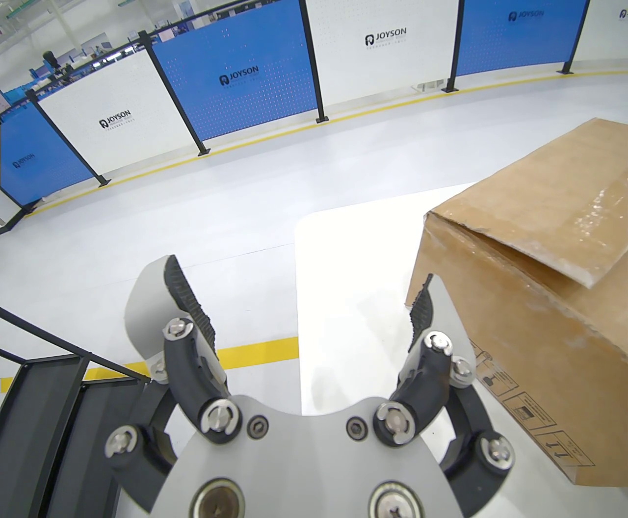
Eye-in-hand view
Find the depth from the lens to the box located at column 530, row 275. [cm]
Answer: 14.9
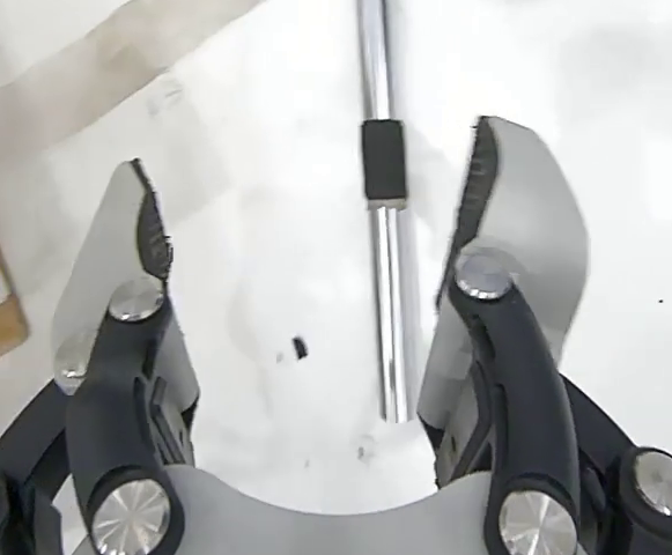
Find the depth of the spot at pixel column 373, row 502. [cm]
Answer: 26.6
